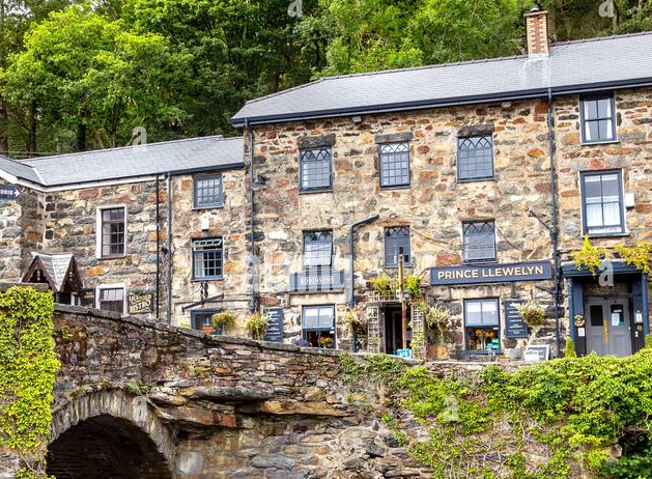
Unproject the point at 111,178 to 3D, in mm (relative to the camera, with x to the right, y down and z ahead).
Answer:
(-7707, -2140, 29632)

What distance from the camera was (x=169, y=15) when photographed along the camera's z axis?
141 feet

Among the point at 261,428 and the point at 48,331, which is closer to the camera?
the point at 48,331

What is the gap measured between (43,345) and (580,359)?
35.0ft

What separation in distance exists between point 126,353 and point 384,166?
14.6 m

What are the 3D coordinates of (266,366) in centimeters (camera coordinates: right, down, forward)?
(-120, 257, 1640)

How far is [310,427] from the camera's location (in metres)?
16.9

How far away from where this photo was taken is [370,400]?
17177 millimetres

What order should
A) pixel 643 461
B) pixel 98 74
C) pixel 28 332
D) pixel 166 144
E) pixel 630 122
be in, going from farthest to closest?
pixel 98 74 → pixel 166 144 → pixel 630 122 → pixel 643 461 → pixel 28 332

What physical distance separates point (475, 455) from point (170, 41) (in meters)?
31.7

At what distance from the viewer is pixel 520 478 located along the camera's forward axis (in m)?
16.2

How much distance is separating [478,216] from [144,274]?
1151cm

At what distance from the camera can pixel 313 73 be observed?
126 feet

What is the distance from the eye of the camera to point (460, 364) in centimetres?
1737

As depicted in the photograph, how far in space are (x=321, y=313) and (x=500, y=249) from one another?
227 inches

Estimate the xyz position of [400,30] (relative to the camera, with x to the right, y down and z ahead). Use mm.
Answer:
(3321, -9301, 38365)

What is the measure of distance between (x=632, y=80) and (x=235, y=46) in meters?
23.8

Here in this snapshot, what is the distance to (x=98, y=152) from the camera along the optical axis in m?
32.5

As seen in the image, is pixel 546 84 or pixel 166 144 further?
pixel 166 144

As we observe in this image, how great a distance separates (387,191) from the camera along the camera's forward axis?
2611cm

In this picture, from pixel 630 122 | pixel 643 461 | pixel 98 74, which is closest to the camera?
pixel 643 461

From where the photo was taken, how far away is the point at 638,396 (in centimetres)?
1579

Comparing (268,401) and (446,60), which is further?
(446,60)
